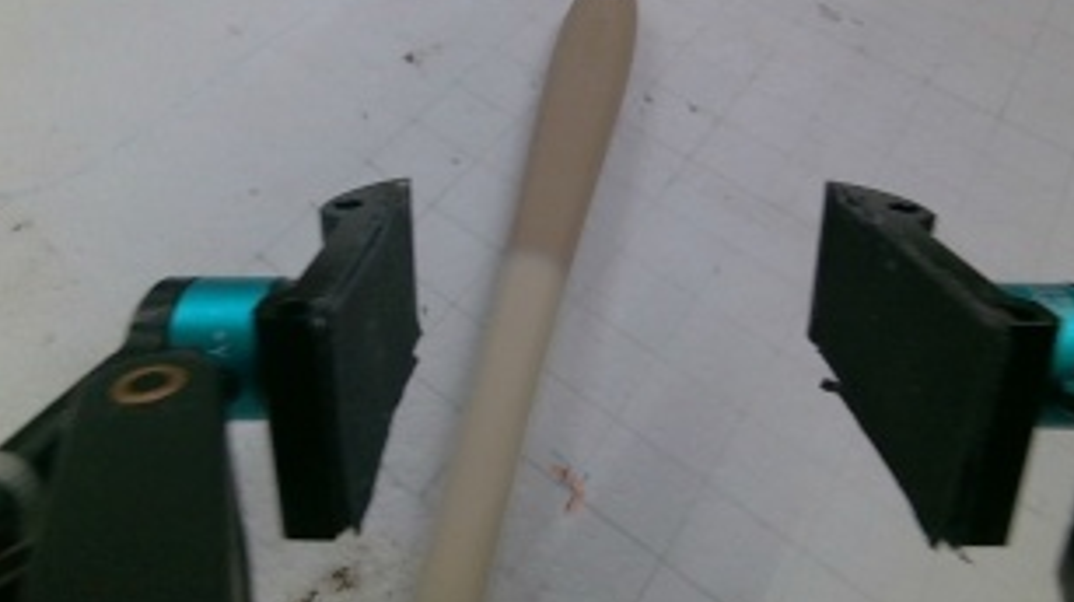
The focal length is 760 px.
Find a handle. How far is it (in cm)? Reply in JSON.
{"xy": [543, 257], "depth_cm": 19.4}
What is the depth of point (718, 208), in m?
0.21
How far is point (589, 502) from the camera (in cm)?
16.3
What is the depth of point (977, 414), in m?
0.07
